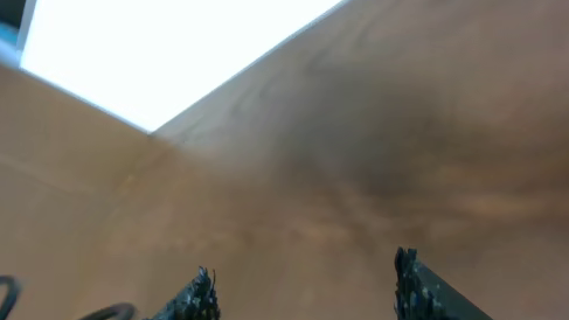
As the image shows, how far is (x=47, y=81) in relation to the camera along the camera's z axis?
3.189 ft

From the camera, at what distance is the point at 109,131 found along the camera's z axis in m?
1.04

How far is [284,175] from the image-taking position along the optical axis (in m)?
0.46

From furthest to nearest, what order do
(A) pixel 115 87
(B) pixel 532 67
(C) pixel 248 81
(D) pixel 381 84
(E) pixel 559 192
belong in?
(A) pixel 115 87
(C) pixel 248 81
(D) pixel 381 84
(B) pixel 532 67
(E) pixel 559 192

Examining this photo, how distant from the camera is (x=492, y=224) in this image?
0.24m

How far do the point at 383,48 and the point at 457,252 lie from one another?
0.25 meters

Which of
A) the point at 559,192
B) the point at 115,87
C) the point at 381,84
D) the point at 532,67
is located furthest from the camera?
the point at 115,87

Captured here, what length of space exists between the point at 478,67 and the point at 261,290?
29.4cm

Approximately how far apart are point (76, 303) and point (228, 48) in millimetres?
716

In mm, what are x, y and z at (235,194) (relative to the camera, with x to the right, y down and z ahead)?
(-68, 48, 533)

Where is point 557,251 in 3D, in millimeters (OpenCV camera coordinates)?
(153, 51, 205)

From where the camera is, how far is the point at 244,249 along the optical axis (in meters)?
0.45

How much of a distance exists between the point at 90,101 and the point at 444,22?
946 millimetres

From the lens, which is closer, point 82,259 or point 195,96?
point 195,96

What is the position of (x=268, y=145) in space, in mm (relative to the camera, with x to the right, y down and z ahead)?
(-22, -20, 525)

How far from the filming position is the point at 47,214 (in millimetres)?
917

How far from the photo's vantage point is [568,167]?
220mm

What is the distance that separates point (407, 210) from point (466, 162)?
0.189 ft

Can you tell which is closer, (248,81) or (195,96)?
(248,81)

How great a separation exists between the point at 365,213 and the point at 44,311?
2.902ft

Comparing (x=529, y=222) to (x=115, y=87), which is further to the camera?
(x=115, y=87)

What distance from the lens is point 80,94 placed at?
1008 millimetres

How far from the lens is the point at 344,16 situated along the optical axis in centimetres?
52.0
